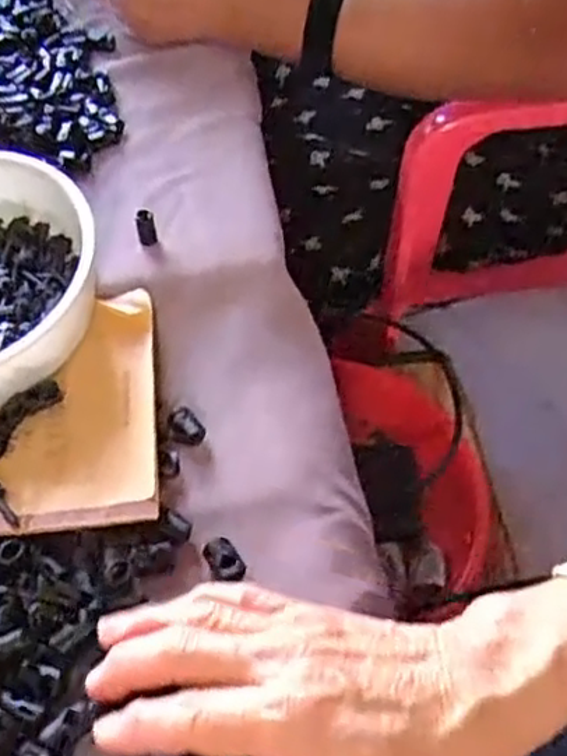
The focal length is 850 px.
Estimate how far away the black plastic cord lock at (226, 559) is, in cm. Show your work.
Endpoints: (204, 560), (243, 560)
Real span ≈ 1.7 cm
Apparent span = 243 − 204 = 39 px
Depth = focal length × real span ÷ apparent span = 850 × 1.7 ÷ 39 = 37.1 cm
